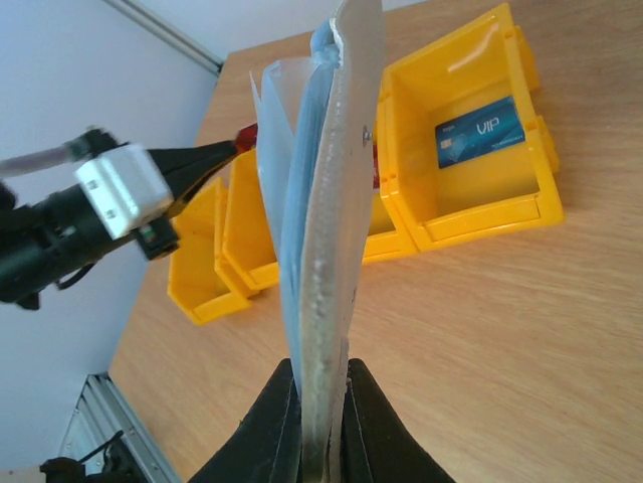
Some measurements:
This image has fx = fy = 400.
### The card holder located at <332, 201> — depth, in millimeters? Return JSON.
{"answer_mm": 75}

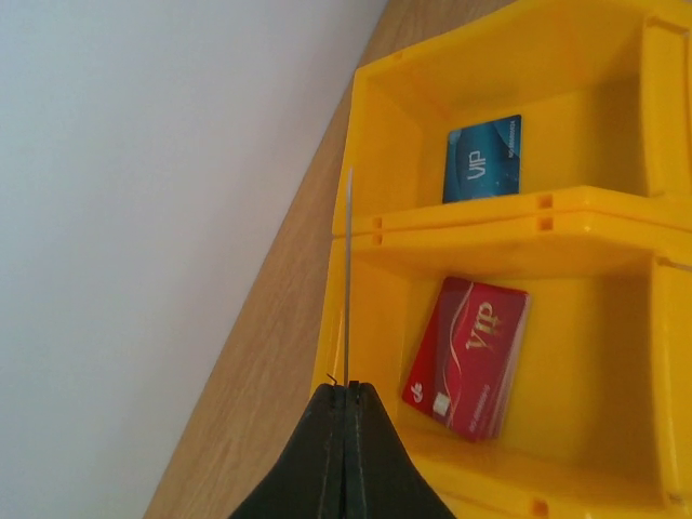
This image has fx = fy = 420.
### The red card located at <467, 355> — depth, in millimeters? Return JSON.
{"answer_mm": 250}

